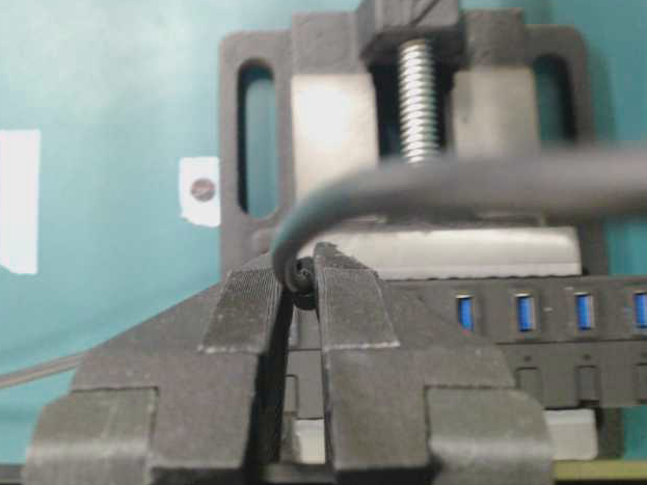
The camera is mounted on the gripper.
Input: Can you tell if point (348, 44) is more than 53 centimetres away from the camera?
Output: No.
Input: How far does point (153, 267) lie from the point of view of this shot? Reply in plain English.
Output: From where the picture was taken, point (153, 267) is about 28.7 centimetres away.
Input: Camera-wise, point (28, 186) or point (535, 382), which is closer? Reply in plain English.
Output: From the camera's viewpoint, the closer of point (28, 186) and point (535, 382) is point (535, 382).
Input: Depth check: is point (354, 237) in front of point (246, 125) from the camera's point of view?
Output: Yes.
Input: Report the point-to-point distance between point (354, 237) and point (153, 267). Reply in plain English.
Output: The segment joining point (354, 237) and point (153, 267) has a length of 9.8 centimetres.
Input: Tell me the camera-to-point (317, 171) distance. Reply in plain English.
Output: Point (317, 171) is at a depth of 26.4 centimetres.
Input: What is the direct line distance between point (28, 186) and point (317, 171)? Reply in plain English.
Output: The straight-line distance between point (28, 186) and point (317, 171) is 12.7 centimetres.
